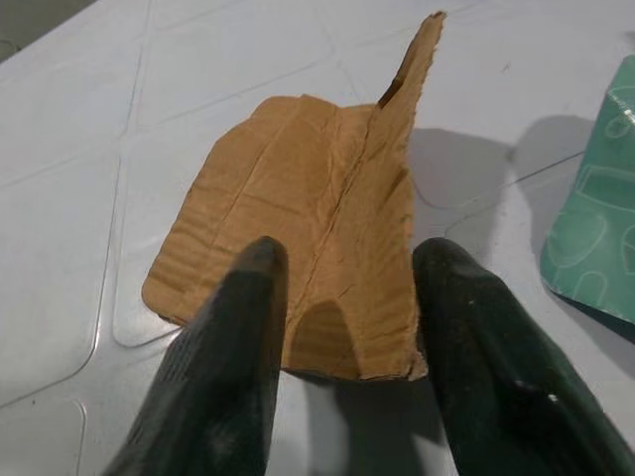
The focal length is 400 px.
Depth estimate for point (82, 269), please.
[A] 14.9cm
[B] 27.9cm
[A]
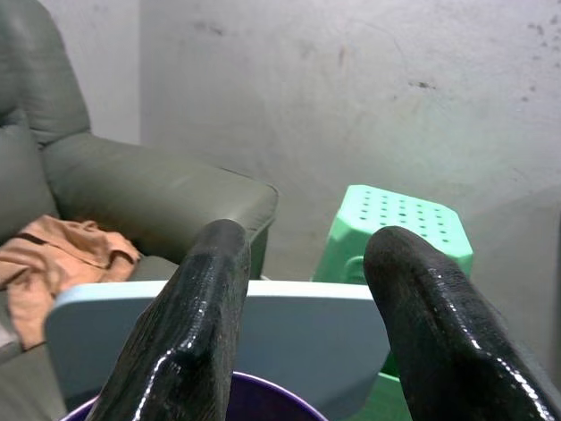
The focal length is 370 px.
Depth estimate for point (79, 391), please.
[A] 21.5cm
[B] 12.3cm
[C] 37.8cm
[C]
